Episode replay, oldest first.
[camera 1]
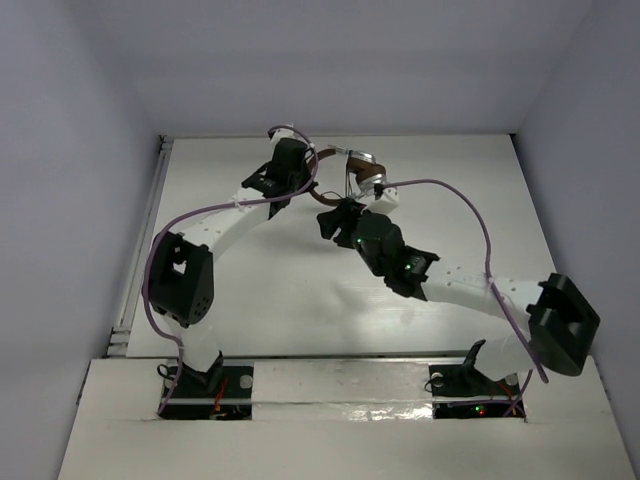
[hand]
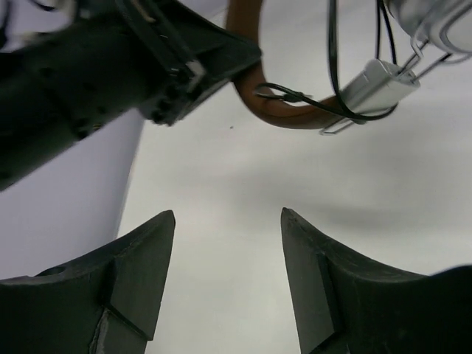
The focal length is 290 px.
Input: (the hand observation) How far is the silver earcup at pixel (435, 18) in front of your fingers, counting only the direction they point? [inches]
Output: Approx. 2.1 inches.
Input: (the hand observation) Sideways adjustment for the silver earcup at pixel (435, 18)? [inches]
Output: Right by 3.6 inches.
